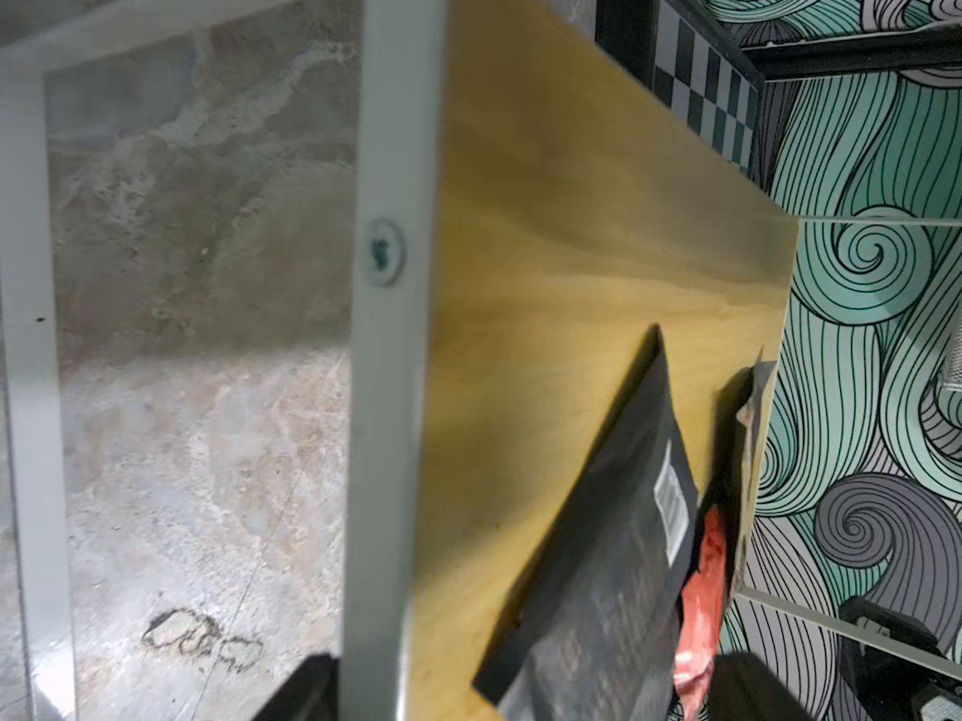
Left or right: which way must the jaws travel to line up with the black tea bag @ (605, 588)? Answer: right
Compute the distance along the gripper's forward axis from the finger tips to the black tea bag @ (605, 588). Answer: about 0.02 meters
